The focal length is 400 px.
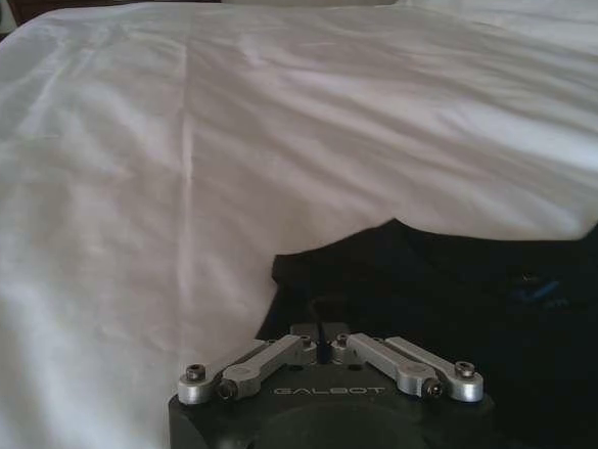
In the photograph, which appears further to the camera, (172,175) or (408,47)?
(408,47)

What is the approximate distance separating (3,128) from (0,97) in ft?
0.426

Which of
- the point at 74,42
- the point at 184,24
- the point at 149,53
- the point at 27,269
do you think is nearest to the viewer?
the point at 27,269

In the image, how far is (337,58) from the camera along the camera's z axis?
0.651 m

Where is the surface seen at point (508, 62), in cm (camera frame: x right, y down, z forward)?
(32.4, -25.0, 63.1)

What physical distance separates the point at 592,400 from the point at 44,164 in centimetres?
47.7

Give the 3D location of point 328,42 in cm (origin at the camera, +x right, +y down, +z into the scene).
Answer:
(5.4, -33.2, 74.6)

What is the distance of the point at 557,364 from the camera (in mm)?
219

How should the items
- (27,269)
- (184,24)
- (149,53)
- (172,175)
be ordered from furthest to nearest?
1. (184,24)
2. (149,53)
3. (172,175)
4. (27,269)

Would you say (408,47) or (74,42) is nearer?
(408,47)

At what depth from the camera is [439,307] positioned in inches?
9.73

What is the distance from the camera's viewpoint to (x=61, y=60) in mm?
706

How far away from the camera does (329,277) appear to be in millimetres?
261

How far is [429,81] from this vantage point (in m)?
0.559

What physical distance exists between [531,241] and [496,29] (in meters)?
0.824

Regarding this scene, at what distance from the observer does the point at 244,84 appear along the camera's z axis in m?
0.584

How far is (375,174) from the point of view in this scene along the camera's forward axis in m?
0.380

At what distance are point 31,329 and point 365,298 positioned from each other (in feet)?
0.659

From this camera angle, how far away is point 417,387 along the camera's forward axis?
0.126m

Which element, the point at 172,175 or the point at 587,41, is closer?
the point at 172,175

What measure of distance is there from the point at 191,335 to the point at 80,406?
0.063m

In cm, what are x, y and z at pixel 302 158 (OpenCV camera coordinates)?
(0.3, -6.6, 40.7)

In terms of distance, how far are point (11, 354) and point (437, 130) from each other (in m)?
0.434
